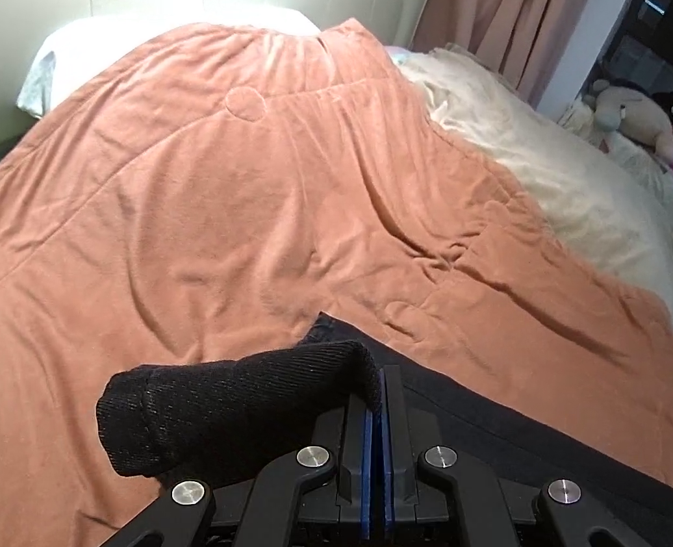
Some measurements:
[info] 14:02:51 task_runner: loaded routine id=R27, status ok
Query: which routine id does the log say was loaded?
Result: the log says routine R27 was loaded.
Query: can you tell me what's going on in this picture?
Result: a black gripper is pinching a piece of dark clothing over a bed with a rumpled orange cover, with pale bedding and a pink curtain behind it.
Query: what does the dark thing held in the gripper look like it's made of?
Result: ribbed black fabric
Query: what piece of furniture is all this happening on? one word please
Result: bed
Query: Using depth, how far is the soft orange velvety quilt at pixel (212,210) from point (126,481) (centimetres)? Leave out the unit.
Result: 26.7
